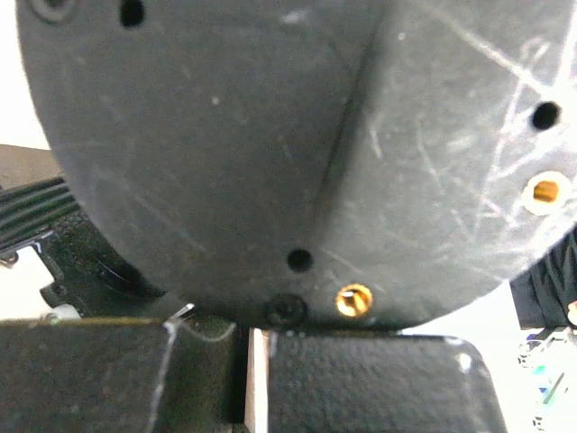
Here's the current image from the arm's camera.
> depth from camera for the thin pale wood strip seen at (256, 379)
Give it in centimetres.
5.1 centimetres
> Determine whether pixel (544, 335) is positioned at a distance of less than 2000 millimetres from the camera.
yep
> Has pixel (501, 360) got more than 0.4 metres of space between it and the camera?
yep
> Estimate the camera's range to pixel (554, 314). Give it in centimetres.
92.5 centimetres
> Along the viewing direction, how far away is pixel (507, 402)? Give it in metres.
0.625 metres
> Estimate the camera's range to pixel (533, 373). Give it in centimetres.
75.0 centimetres
